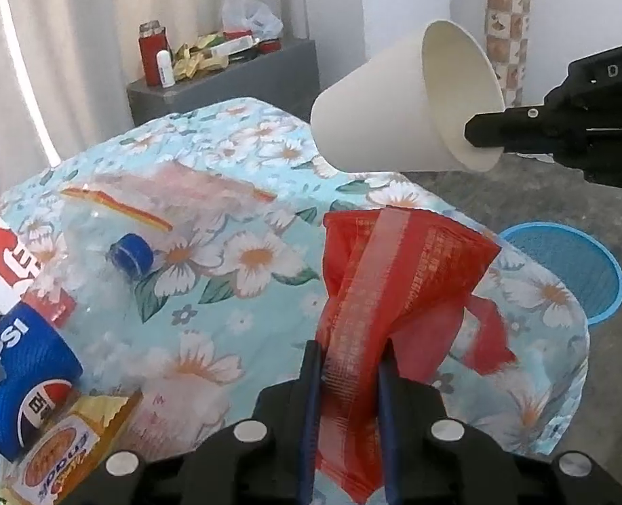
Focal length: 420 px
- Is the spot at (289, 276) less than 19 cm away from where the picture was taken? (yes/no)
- no
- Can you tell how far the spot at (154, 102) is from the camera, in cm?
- 111.4 cm from the camera.
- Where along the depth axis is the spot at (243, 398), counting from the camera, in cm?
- 22.4 cm or so.
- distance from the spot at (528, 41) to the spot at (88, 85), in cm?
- Looks like 165.0 cm.
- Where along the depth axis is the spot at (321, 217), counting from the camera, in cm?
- Depth: 36.3 cm.
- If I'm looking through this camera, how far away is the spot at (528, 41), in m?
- Around 1.401 m.
